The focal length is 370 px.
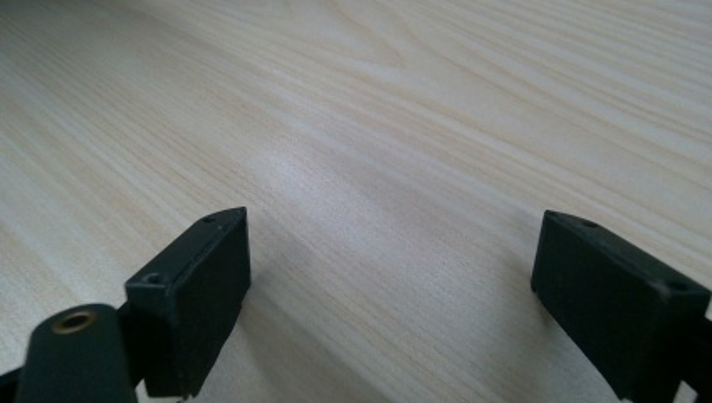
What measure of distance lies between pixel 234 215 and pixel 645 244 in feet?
0.393

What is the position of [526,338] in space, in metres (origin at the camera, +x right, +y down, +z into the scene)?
(0.046, 0.037, 0.098)

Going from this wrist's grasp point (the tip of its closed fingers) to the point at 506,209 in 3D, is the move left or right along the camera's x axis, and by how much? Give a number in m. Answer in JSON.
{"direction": "right", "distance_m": 0.039}

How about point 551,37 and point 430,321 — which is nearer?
point 430,321

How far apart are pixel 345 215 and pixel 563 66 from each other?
111 mm

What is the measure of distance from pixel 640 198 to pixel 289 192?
114mm

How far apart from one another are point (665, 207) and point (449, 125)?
7.4cm

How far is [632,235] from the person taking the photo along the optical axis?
112mm

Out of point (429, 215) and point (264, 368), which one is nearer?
point (264, 368)

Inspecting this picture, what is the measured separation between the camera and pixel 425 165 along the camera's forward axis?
0.407ft

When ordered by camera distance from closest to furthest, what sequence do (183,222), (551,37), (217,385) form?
(217,385) < (183,222) < (551,37)

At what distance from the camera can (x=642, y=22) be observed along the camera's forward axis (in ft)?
0.523

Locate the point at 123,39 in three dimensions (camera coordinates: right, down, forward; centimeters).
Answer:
(-9.8, -6.8, 15.3)

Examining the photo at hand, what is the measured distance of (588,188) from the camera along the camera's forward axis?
12.0 cm

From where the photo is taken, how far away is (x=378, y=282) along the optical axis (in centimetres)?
10.5

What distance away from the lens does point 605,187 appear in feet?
0.394

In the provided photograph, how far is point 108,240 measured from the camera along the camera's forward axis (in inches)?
4.33

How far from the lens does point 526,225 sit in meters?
0.114

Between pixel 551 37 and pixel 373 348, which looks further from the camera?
pixel 551 37

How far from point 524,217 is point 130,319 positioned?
0.352 feet

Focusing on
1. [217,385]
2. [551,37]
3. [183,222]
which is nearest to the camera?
[217,385]

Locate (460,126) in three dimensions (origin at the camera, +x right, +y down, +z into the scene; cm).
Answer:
(3.8, -2.7, 13.2)

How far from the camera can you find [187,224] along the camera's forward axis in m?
0.113

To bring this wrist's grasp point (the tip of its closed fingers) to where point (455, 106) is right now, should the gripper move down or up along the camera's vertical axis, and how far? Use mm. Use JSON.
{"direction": "up", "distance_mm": 42}

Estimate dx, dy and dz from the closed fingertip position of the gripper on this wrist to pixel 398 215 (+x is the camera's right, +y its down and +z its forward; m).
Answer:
(0.005, -0.002, 0.003)

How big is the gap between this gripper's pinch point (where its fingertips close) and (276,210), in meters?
0.034

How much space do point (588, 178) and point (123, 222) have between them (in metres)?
0.152
